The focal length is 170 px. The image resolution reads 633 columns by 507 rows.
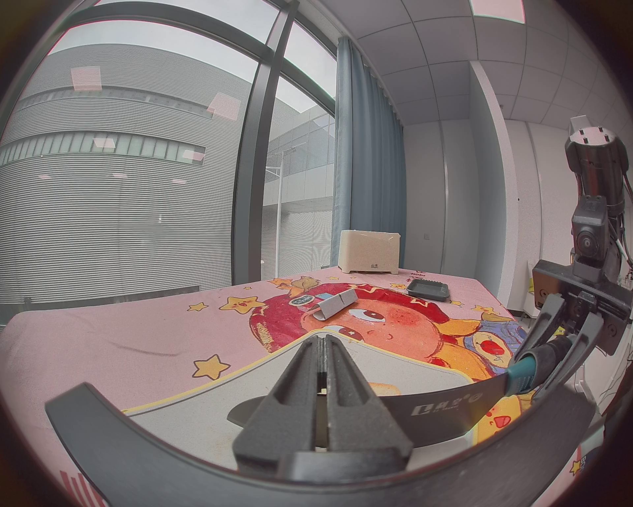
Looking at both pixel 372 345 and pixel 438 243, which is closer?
pixel 372 345

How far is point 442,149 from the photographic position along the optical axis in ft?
6.617

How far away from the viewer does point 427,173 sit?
221.7 centimetres

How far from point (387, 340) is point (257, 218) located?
0.682 metres

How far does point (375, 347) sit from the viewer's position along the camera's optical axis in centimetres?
18.6

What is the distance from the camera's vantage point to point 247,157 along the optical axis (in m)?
0.712

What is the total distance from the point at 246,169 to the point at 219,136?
23.4 cm

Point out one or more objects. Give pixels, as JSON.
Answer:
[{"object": "blade", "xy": [447, 410]}]

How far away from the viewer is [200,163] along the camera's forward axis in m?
0.628

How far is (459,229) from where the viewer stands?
1979 mm

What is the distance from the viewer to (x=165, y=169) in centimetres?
51.7

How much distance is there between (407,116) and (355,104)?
1907mm

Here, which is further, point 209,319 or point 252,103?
point 252,103

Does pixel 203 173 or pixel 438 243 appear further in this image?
pixel 438 243

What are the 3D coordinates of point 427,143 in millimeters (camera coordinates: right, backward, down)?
(1755, -2159, -1705)

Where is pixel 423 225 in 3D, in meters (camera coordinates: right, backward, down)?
(1.606, -2.317, -0.382)

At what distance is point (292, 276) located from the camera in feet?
1.777

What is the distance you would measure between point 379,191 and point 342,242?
1.170 meters
